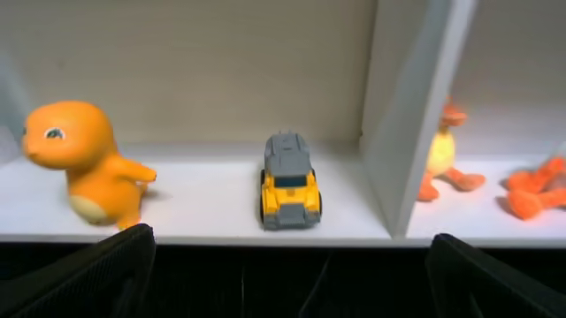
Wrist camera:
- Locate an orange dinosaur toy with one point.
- (x=84, y=159)
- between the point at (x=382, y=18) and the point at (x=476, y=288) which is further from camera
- The point at (x=382, y=18).
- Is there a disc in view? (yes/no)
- No.
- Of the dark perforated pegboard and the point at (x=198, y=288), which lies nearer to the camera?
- Not in the image.
